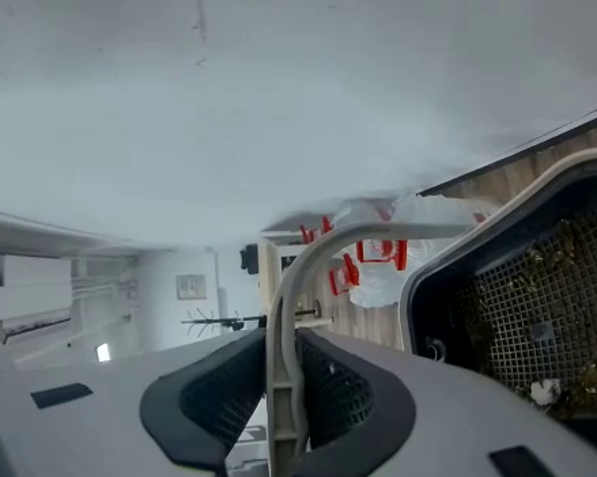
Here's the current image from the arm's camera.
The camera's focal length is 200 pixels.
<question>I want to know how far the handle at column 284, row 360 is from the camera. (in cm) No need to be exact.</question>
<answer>roughly 9 cm</answer>
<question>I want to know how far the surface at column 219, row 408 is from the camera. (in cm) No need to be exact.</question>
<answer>roughly 6 cm</answer>
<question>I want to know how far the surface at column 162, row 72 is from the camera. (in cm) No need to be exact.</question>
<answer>roughly 17 cm</answer>
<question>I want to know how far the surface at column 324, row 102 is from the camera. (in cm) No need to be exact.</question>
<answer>roughly 27 cm</answer>
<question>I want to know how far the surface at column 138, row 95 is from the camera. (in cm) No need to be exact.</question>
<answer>roughly 19 cm</answer>
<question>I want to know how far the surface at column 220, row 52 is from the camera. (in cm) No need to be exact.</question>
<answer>roughly 16 cm</answer>
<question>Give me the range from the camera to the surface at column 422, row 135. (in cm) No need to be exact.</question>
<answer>roughly 37 cm</answer>
